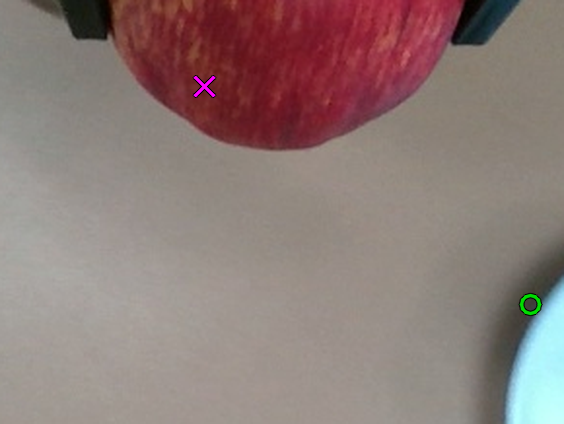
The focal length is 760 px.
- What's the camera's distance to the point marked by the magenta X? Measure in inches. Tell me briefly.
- 5.4 inches or so.
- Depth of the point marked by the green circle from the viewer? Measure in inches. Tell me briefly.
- 14.1 inches from the camera.
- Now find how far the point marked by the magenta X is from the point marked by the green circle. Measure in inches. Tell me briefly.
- About 10.5 inches, straight-line.
